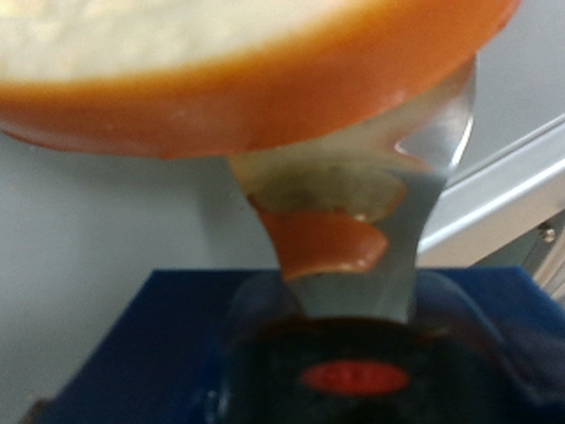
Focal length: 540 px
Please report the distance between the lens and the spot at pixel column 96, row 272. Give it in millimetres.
About 114 mm.

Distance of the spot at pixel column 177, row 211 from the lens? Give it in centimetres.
About 11.8 cm.

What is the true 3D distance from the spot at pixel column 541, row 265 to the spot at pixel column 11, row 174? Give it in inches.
About 6.5 in.

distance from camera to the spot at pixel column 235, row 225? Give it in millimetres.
About 118 mm.

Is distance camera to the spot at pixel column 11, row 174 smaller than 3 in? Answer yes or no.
No.

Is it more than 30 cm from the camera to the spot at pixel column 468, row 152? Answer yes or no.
No.

